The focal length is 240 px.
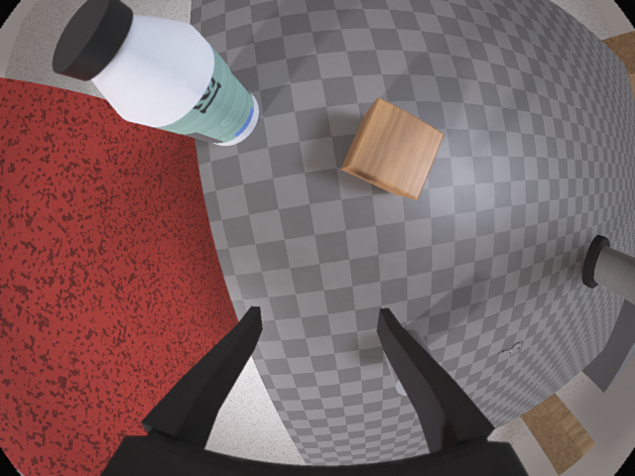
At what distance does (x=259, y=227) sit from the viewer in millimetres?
190

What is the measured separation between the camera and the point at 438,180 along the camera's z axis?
0.179m

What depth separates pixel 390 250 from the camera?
0.636 ft

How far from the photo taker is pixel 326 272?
199mm

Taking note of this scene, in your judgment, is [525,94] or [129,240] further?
[129,240]

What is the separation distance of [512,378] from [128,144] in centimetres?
94.0

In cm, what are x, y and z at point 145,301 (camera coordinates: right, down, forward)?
(-41.0, 15.2, 44.5)

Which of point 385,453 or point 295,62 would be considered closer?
point 295,62

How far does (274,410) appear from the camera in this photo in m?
1.387

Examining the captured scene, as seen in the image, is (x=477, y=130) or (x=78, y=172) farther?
(x=78, y=172)

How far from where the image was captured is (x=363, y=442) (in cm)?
27.5

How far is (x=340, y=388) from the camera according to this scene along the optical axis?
236 mm

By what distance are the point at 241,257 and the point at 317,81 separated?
0.159m

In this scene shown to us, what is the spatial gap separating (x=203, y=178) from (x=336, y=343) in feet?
0.644

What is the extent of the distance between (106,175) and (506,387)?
882 millimetres

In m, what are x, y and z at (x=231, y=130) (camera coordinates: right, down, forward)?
(-0.057, -0.072, 0.139)

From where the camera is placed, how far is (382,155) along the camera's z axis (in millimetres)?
129
